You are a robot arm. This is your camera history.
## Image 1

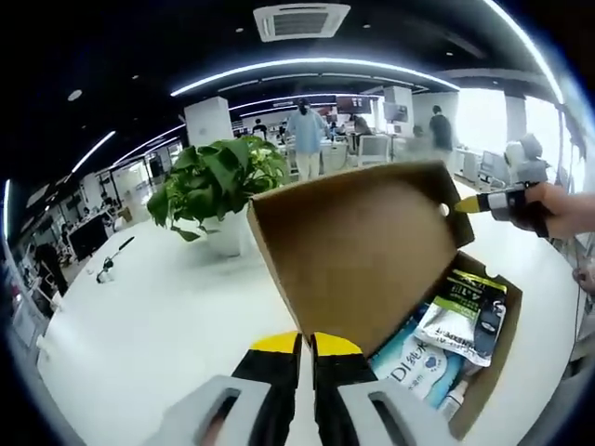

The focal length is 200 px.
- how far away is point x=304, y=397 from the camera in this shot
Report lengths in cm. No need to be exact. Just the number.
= 20
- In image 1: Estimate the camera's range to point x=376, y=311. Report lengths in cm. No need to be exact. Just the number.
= 17
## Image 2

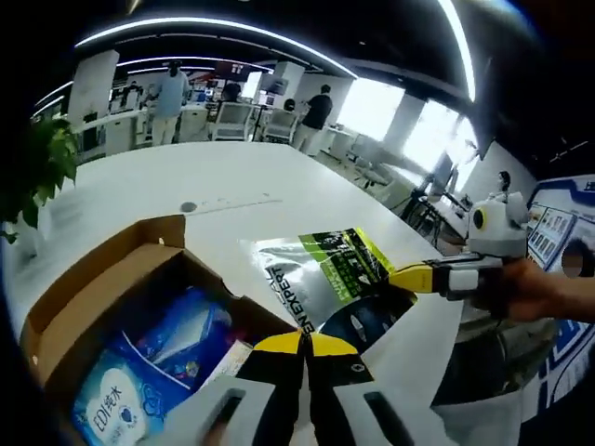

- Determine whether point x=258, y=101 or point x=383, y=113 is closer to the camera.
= point x=258, y=101
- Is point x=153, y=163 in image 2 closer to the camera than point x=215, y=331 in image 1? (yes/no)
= no
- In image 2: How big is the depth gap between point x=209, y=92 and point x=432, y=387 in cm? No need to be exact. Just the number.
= 328
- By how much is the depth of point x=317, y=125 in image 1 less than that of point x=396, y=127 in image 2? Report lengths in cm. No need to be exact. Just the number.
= 126
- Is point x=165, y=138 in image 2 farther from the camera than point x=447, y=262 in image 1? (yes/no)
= yes
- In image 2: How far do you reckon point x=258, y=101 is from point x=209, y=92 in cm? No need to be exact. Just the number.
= 239
